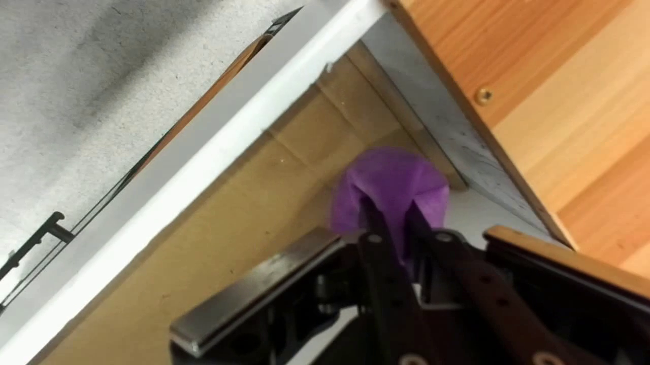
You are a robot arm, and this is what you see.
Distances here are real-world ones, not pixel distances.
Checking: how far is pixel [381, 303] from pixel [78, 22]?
0.762 m
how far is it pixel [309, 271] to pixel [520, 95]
0.111 m
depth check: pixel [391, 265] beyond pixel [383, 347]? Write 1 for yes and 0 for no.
1
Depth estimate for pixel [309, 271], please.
0.108 m
